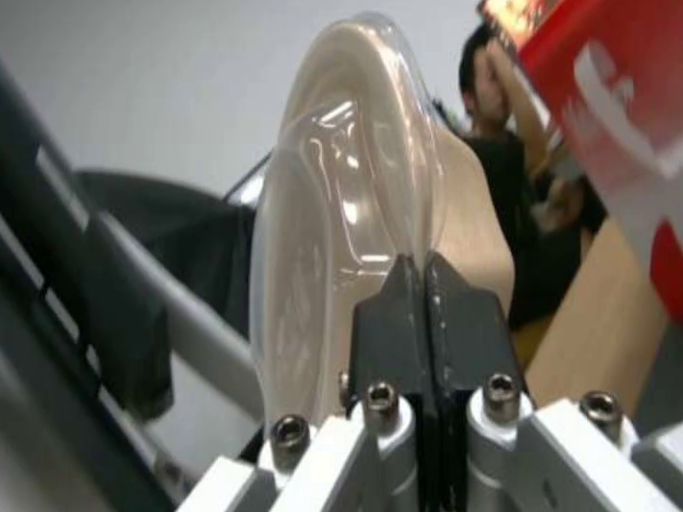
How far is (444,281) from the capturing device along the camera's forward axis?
0.423 feet

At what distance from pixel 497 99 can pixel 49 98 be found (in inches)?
88.36

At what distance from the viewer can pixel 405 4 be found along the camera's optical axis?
3.251m

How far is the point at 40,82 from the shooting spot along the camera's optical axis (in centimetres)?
252.8

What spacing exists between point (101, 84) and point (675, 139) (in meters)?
2.792

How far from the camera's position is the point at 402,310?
0.402 ft

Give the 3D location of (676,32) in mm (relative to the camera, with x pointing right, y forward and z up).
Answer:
(247, 323, 124)

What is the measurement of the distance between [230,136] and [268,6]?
0.740 metres

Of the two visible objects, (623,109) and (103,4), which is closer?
(623,109)

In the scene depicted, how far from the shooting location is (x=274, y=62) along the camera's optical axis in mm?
2880

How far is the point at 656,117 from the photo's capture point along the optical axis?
1.215 feet

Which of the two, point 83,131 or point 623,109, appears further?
point 83,131

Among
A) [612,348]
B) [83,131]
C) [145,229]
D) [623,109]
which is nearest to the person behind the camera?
[623,109]

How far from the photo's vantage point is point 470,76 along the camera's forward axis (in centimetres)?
170.0

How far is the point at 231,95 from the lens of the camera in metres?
2.763

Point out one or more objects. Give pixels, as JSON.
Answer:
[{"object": "bowl", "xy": [350, 186]}]

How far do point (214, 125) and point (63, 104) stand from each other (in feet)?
2.444

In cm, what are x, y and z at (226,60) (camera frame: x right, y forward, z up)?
(-67.1, 280.8, 86.2)
